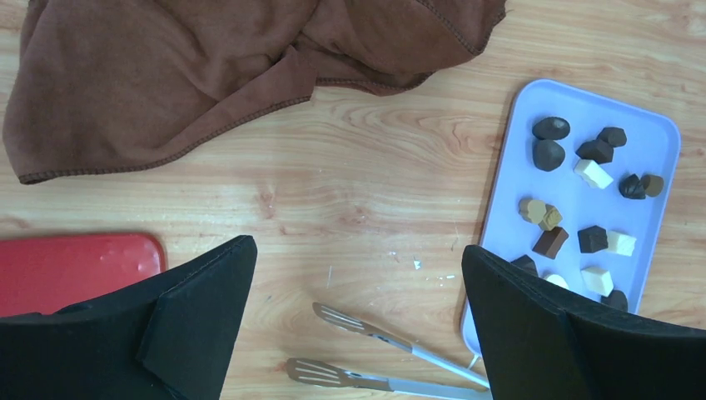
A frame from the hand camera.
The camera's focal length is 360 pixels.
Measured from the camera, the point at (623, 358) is 6 cm away.
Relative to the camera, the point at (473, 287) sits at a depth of 13 cm.
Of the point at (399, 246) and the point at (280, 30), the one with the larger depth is the point at (399, 246).
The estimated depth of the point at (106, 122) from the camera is 31 cm.
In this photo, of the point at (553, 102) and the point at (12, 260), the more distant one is the point at (553, 102).
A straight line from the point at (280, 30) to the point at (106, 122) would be 17 cm long.
